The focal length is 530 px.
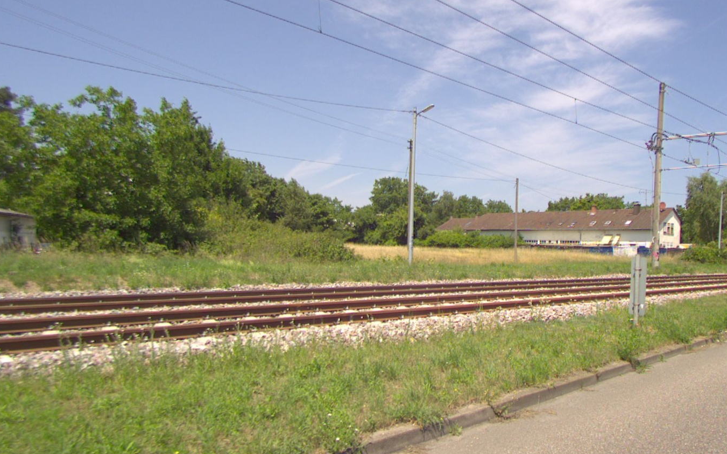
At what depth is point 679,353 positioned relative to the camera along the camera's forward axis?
7765 mm

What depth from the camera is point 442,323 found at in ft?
24.1

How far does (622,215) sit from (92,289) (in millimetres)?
72870

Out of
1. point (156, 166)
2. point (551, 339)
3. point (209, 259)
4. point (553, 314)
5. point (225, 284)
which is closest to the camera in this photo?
point (551, 339)

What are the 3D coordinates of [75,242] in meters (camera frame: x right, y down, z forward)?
(-13.46, 0.77, 26.36)

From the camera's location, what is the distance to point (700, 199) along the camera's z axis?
245 feet

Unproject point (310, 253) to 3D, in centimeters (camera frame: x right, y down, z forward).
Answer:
(-271, 138, 2822)

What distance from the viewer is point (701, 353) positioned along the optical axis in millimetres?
7701

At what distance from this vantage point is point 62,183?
25.9 m

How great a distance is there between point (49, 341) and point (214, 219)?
32.6 meters

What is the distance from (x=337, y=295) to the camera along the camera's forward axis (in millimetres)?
11449

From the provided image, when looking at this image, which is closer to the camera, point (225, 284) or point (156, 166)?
point (225, 284)

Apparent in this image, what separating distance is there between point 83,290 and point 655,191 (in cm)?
2950

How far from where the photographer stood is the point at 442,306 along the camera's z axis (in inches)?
355

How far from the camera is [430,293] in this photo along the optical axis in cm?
1239

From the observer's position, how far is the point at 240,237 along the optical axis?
30.6 metres

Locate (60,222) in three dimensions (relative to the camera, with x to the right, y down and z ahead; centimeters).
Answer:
(-1482, -15, 2769)

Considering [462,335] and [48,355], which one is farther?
[462,335]

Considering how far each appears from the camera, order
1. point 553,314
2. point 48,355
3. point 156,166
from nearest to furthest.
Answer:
point 48,355 < point 553,314 < point 156,166

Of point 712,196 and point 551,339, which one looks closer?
point 551,339

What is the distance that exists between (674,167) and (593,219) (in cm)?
4802

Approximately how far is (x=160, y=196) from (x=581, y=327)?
77.4 ft

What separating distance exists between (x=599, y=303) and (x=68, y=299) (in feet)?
35.0
